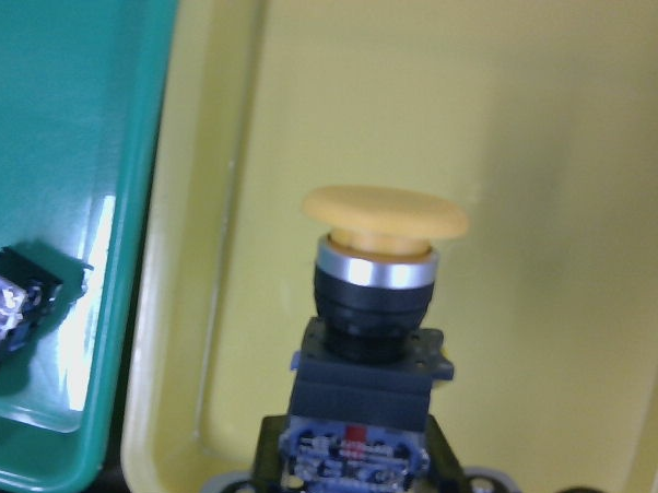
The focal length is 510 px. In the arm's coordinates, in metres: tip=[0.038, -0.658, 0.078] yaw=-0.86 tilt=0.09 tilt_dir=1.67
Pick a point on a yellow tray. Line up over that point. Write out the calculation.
Yellow tray: pixel (508, 109)
Going straight down, the gripper lands at: (349, 377)
Offset right in the image ≈ 0.069 m
Offset up in the image ≈ 0.116 m
Image right, in the arm's axes = (cos(yaw), sin(yaw)) = (cos(-0.86), sin(-0.86)) = (0.652, -0.758)
Image up, in the arm's axes = (-sin(yaw), cos(yaw)) = (0.758, 0.652)
Move = offset right × image right + offset up × image up = 0.069 × (0.652, -0.758) + 0.116 × (0.758, 0.652) = (0.133, 0.023) m
Goal = tip + move = (0.038, -0.658) + (0.133, 0.023) = (0.171, -0.635) m
Length of the move = √(0.133² + 0.023²) = 0.135 m
Lined up before moving (within 0.02 m)? 0.135 ≥ 0.02, so no
